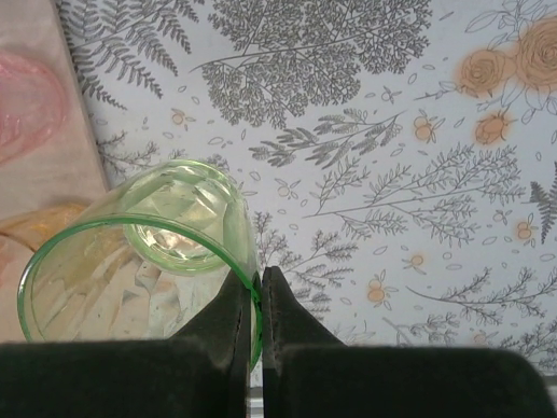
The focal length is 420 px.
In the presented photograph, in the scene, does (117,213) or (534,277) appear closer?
(117,213)

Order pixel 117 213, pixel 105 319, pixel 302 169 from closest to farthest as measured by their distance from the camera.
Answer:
pixel 117 213
pixel 105 319
pixel 302 169

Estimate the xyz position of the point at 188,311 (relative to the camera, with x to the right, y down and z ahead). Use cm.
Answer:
(-3.8, 4.3, 17.4)

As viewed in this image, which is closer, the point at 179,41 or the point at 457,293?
the point at 179,41

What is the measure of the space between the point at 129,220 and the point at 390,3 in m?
0.236

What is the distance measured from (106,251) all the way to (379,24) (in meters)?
0.225

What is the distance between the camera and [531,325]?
1.116 feet

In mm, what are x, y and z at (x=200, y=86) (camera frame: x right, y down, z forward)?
(-55, -87, 300)

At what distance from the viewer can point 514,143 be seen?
0.977ft

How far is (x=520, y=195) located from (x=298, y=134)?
0.166 meters

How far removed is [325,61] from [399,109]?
60mm

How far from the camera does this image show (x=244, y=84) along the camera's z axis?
0.978 feet

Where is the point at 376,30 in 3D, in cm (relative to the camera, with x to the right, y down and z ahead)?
(6.4, -11.7, 28.2)

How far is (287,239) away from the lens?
0.332m

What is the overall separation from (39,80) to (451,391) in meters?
0.315

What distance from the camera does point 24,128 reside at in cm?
24.9

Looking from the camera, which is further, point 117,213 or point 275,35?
point 275,35

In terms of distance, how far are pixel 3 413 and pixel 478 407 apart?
0.036 m

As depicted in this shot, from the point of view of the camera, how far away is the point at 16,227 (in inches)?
9.91

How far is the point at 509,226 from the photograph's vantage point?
316 millimetres

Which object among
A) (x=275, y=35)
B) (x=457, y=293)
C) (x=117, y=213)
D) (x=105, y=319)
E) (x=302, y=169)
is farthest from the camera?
(x=457, y=293)

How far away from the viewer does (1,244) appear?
0.264 m

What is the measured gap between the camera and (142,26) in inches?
11.44
